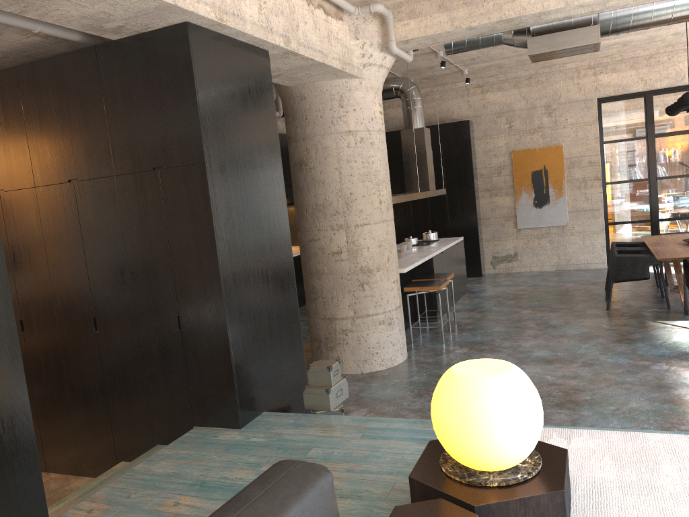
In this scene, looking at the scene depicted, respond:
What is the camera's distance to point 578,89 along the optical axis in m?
10.9

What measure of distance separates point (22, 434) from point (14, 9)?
217 centimetres

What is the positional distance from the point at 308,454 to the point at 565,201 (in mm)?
9199

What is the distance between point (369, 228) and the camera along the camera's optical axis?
6178 mm

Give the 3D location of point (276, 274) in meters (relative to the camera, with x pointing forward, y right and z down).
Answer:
(4.41, -0.51, 0.12)

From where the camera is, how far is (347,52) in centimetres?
565

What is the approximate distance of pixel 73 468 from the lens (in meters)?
4.51

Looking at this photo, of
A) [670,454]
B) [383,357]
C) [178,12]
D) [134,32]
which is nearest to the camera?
[670,454]

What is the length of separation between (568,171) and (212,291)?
907 centimetres

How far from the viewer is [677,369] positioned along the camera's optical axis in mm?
5375

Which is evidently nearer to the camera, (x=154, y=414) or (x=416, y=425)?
(x=416, y=425)

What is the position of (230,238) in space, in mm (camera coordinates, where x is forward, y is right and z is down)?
(3888, -743, -129)

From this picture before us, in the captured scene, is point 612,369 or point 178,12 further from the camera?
point 612,369

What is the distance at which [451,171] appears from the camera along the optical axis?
11.5 meters

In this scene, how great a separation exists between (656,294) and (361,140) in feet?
17.0

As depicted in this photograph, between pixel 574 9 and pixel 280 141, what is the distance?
18.6 feet

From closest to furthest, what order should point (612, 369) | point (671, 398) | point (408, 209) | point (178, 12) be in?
1. point (178, 12)
2. point (671, 398)
3. point (612, 369)
4. point (408, 209)

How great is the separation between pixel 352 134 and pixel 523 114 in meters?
6.37

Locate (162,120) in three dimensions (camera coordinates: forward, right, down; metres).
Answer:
(3.76, -1.15, -0.87)

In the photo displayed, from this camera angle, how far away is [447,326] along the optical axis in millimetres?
7909

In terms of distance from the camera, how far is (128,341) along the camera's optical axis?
13.5 ft

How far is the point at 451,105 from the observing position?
11764 mm

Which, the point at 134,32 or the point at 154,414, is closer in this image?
the point at 134,32
